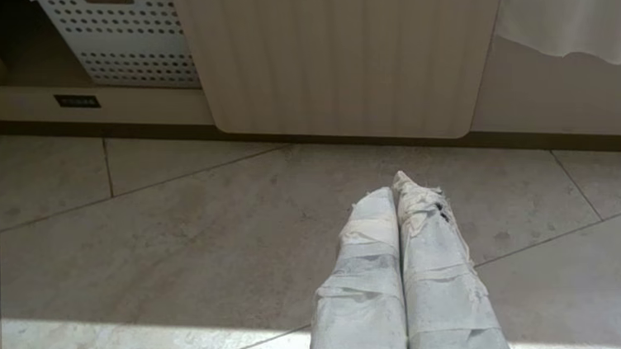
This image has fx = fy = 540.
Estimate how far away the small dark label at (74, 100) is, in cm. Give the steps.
Actual size ≈ 7.2 cm
Opposite edges: (56, 100), (98, 101)
Size in pixels = √((98 - 56)² + (101 - 100)²) = 42 px
Distance from the camera = focal length × actual size / size in pixels = 540 × 7.2 / 42 = 92.6 cm
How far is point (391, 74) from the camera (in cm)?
76.7
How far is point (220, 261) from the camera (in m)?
0.826
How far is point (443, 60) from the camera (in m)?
0.736
